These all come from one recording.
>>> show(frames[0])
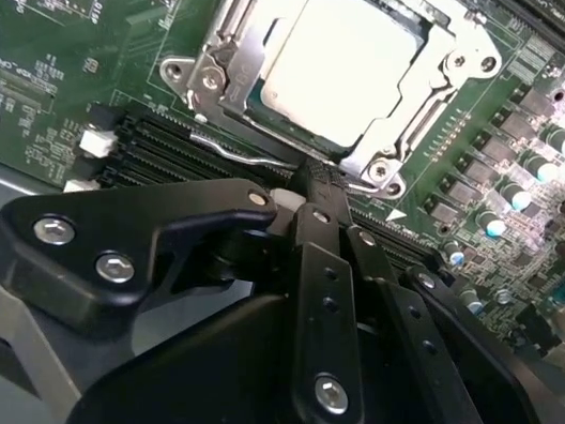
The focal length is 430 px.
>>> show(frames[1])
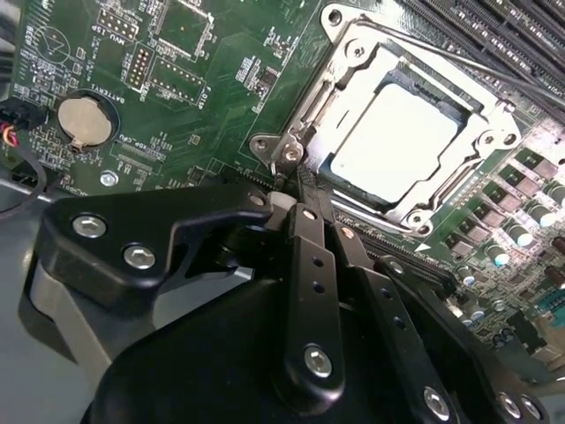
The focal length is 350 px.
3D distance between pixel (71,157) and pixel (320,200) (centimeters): 11
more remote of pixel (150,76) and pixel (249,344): pixel (150,76)
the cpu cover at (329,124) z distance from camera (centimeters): 14
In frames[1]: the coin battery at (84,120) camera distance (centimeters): 14
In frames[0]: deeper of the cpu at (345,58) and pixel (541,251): pixel (541,251)
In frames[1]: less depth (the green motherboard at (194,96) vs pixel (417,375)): pixel (417,375)
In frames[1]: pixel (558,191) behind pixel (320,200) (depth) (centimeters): 3
